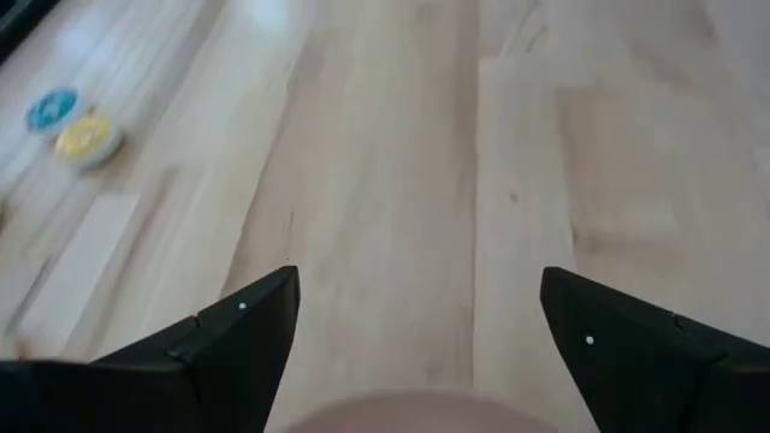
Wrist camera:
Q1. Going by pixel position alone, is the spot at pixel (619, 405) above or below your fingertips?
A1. below

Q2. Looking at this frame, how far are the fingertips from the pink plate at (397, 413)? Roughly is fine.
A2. 0.08 metres

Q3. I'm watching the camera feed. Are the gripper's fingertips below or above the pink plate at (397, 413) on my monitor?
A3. above

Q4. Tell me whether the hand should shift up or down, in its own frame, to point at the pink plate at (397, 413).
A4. down

